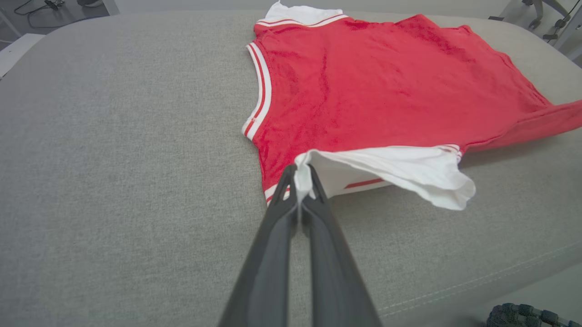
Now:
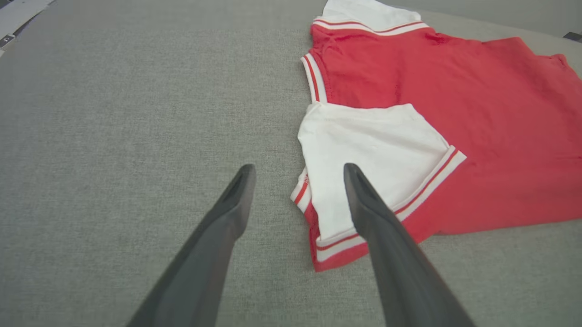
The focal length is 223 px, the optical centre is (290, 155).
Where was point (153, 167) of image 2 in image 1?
[134, 128]
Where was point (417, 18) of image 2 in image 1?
[339, 12]
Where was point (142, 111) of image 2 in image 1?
[124, 94]
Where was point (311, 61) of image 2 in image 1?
[255, 48]
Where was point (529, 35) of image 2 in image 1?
[441, 16]
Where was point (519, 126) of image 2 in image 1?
[428, 75]
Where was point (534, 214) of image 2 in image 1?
[445, 130]
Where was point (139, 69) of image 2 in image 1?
[120, 68]
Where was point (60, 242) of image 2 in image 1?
[62, 185]
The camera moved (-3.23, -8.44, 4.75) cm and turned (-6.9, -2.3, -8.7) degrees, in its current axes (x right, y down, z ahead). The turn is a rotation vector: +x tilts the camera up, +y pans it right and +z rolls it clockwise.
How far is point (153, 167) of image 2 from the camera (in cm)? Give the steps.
In image 1: (134, 128)
Lens distortion: small
With the camera's turn undone = (134, 128) rotated by (6.9, 2.3, 8.7) degrees = (151, 78)
Parallax in y = 78 - 167 = -89 px
Pixels from centre = 78 - 155 = -77 px
Depth = (focal length * move down - pixels from centre * move ahead) / parallax = (223 * (-8.44) - (-77) * 4.75) / (-89) = (-1882.12 - (-365.75)) / (-89) = -1516.37 / (-89) = 17.0 cm
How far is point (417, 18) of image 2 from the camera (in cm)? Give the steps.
In image 1: (339, 12)
Lens distortion: small
With the camera's turn undone = (339, 12) rotated by (6.9, 2.3, 8.7) degrees = (379, -20)
Parallax in x = 379 - 417 = -38 px
Pixels from centre = 379 - 290 = 89 px
Depth = (focal length * move right - pixels from centre * move ahead) / parallax = (223 * (-3.23) - 89 * 4.75) / (-38) = (-720.29 - 422.75) / (-38) = -1143.04 / (-38) = 30.1 cm
